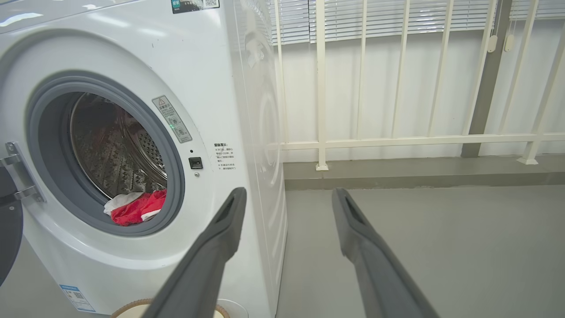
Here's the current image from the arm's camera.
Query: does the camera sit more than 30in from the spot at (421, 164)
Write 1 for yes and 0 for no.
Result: 1
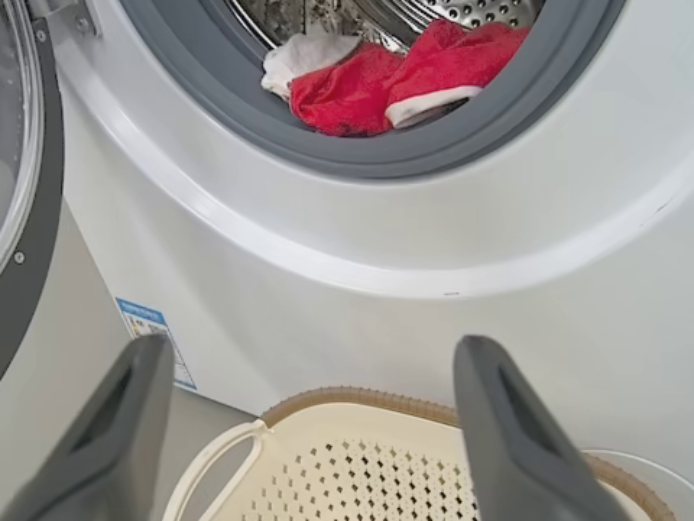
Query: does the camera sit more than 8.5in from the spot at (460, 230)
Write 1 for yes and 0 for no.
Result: 1
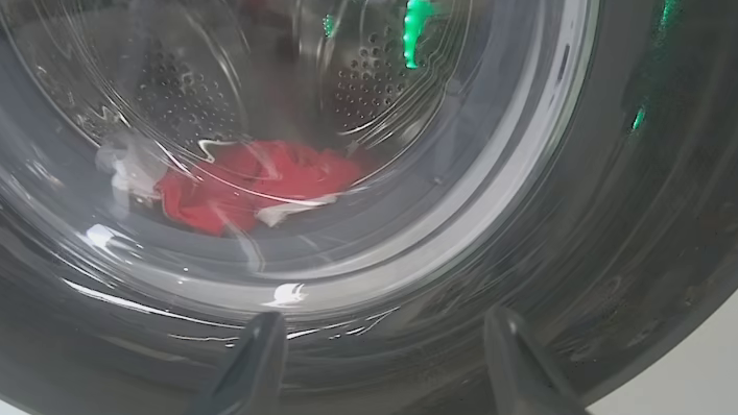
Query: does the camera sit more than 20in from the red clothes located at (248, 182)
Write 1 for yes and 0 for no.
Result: 0
